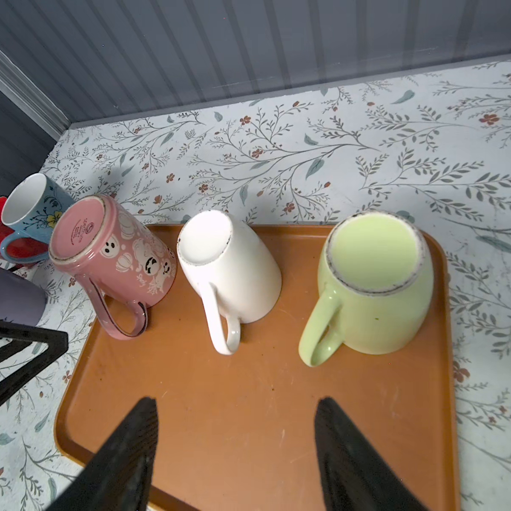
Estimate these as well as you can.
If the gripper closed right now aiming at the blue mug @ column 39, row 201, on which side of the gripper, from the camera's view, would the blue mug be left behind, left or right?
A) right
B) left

B)

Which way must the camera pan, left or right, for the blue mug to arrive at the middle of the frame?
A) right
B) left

B)

